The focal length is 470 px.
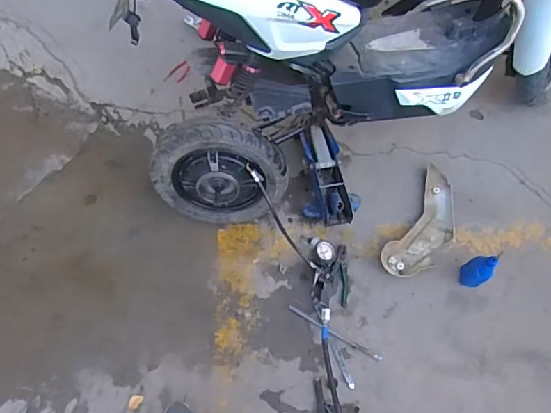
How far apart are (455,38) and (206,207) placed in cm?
85.6

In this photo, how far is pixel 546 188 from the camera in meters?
1.565

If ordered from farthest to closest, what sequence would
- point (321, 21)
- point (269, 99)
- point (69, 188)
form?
point (69, 188)
point (269, 99)
point (321, 21)

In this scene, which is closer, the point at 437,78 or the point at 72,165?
the point at 437,78

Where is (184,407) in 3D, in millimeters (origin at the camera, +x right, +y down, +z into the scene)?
(-253, 557, 1281)

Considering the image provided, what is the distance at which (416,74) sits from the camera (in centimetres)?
122.9

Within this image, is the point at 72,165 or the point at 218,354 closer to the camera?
the point at 218,354

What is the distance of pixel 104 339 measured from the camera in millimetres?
1373

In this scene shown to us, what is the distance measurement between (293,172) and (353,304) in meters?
0.493

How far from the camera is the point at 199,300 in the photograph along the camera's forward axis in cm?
140.5

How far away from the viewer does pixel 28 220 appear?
1495mm

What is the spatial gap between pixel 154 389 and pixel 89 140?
853mm

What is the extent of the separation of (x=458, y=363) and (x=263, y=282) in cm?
60.9

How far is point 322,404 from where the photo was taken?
4.235 feet

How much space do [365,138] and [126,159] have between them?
80.8cm

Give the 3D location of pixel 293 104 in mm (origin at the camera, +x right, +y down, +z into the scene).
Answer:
(51, -284, 1297)

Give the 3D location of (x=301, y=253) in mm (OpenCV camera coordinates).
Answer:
(80, 144, 1429)

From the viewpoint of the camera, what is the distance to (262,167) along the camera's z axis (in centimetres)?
126.8

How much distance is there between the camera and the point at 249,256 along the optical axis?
1.445 m

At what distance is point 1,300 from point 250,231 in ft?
2.555

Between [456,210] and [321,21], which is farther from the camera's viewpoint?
[456,210]

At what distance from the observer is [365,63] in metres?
1.264

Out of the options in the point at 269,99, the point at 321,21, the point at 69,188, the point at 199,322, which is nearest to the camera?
the point at 321,21
